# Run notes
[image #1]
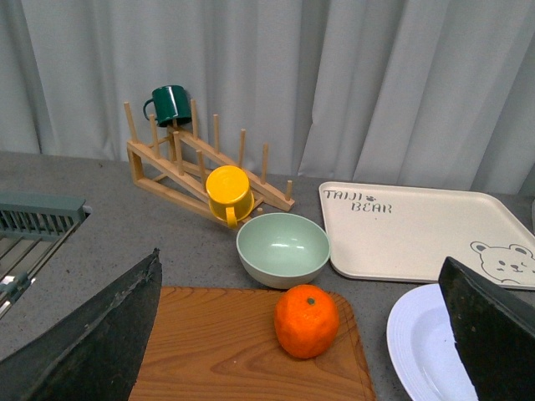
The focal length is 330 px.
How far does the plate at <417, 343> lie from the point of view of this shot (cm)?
39.8
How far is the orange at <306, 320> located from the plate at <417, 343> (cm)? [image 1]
15.4
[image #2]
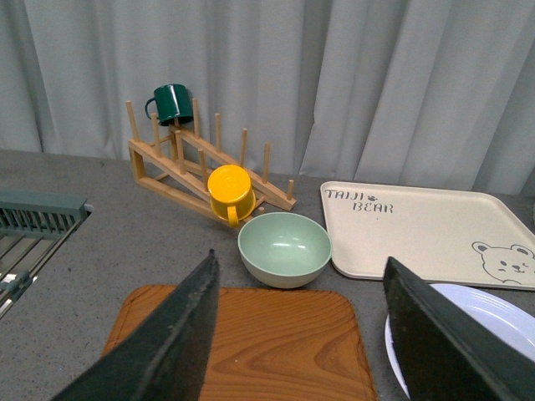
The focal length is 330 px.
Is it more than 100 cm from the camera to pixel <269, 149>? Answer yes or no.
No
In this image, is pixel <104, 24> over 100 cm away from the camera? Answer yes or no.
No
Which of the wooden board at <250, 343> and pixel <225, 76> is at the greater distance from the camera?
pixel <225, 76>
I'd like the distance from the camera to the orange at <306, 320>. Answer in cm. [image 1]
35.1
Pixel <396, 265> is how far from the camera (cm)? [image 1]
53.8
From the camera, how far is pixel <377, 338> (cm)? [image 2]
42.2
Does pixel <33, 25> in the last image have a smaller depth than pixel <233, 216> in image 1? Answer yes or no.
No
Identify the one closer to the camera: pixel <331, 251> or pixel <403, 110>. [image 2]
pixel <331, 251>
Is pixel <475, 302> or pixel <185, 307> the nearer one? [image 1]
pixel <475, 302>
